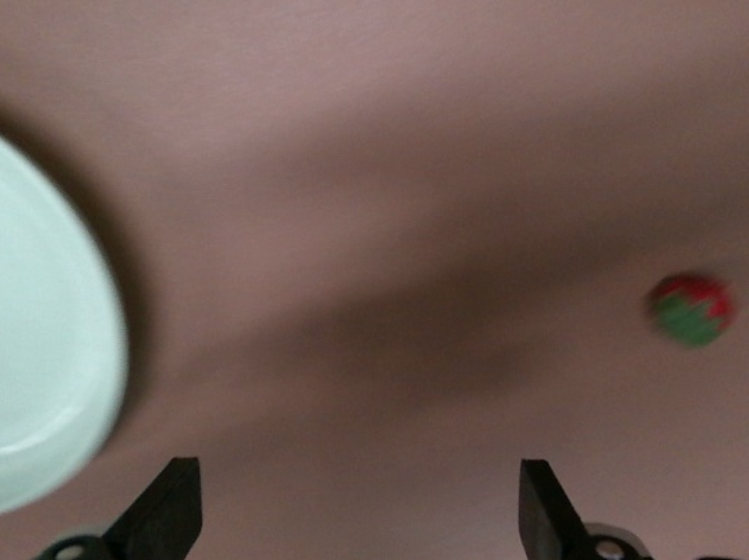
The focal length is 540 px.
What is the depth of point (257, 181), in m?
0.227
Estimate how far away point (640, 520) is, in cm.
29.2
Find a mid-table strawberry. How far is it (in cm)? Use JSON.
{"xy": [689, 308], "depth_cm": 23.9}
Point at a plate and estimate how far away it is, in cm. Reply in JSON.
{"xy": [14, 344], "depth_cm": 23.8}
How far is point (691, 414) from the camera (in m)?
0.272
